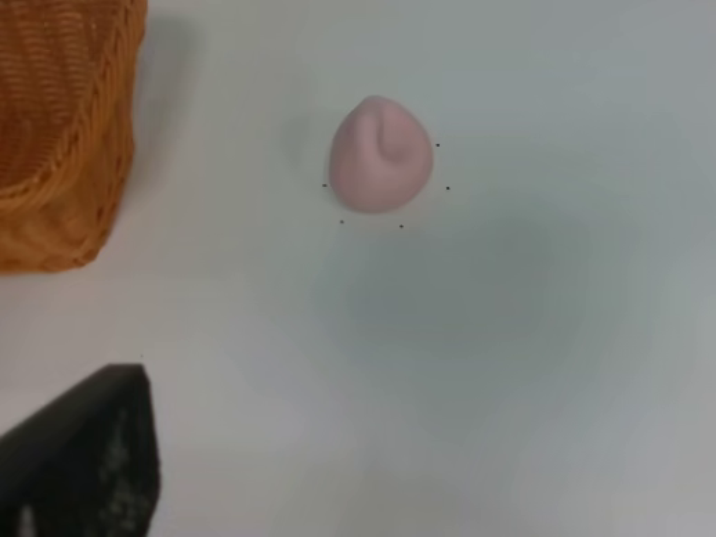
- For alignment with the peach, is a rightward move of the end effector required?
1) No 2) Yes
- 1)
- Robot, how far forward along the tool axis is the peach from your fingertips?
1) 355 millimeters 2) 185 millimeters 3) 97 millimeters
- 1)
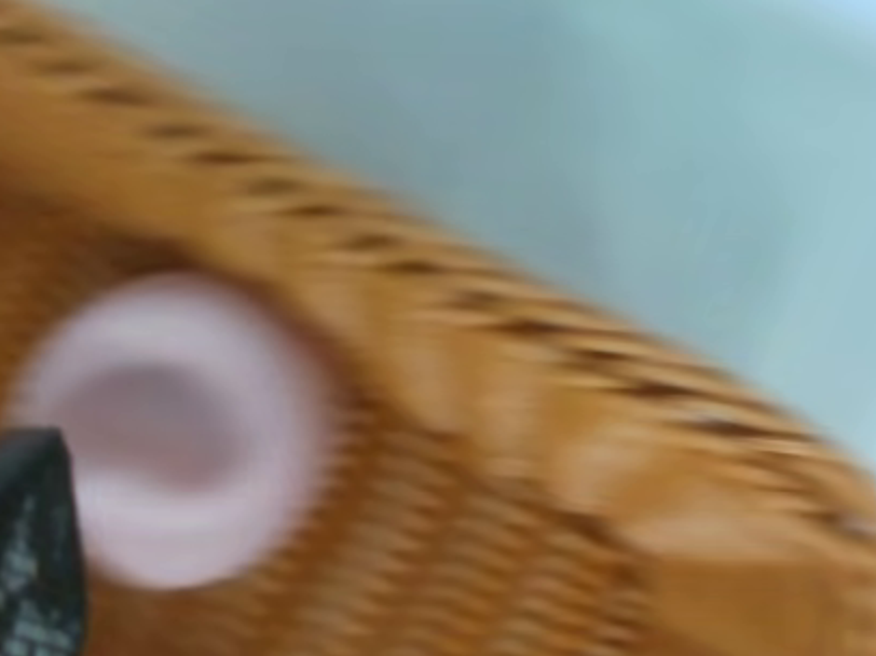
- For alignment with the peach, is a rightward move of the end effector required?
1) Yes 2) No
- 2)
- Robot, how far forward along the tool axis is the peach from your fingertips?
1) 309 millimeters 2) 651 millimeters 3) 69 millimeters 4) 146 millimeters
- 4)
